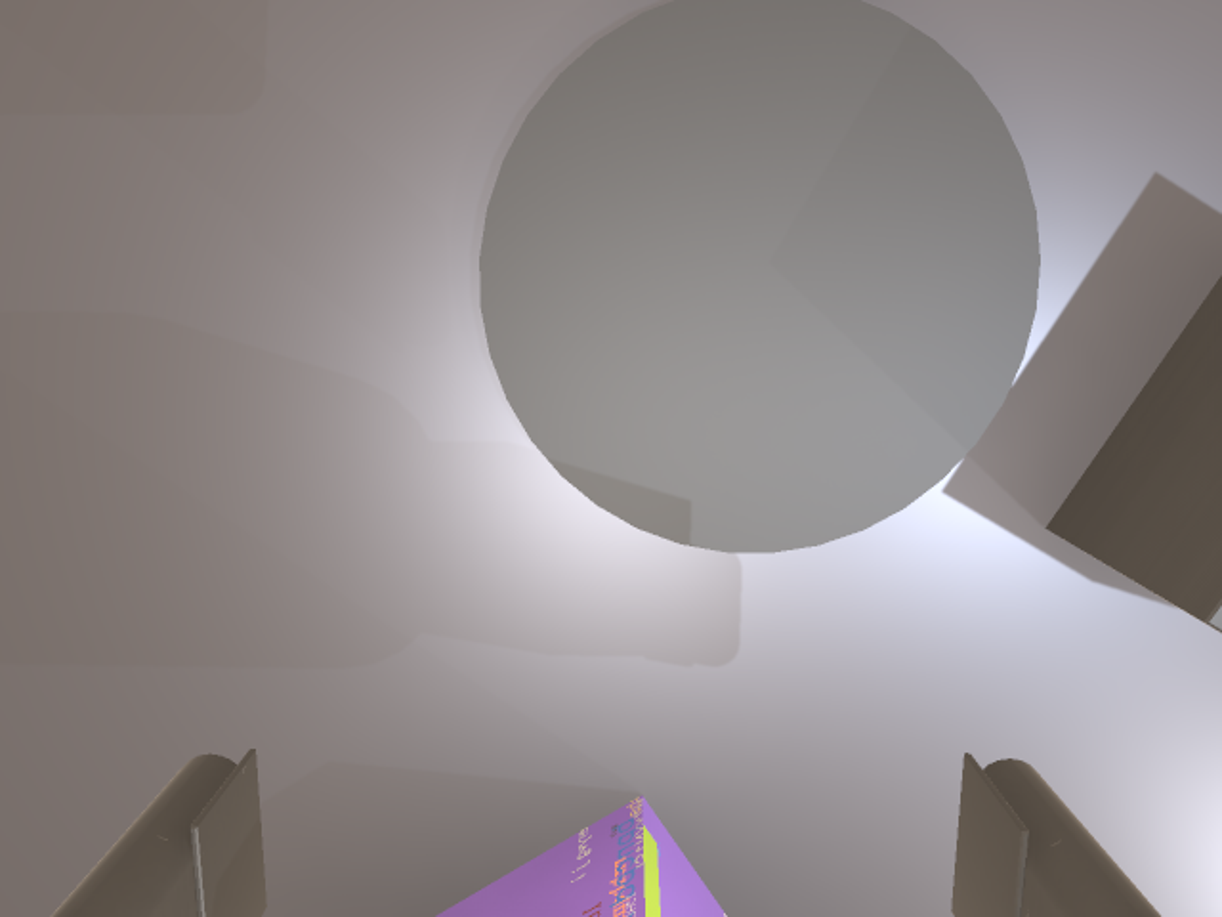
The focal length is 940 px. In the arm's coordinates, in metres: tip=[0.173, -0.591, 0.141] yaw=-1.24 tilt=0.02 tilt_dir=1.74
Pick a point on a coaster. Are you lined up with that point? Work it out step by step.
Coaster: pixel (758, 270)
Where the gripper would land: (616, 638)
Gap right in the picture ≈ 0.021 m
Gap up in the picture ≈ 0.062 m
Picture right, in the arm's axes = (cos(yaw), sin(yaw)) = (cos(-1.24), sin(-1.24)) = (0.325, -0.946)
Picture up, in the arm's axes = (-sin(yaw), cos(yaw)) = (0.946, 0.325)
Move = gap right * picture right + gap up * picture up = 0.021 * (0.325, -0.946) + 0.062 * (0.946, 0.325) = (0.065, 0.000) m
Goal = tip + move = (0.173, -0.591) + (0.065, 0.000) = (0.238, -0.591) m
Length of the move = sqrt(0.065^2 + 0.000^2) = 0.065 m
Lined up (within 0.02 m)? 0.065 >= 0.02, so no
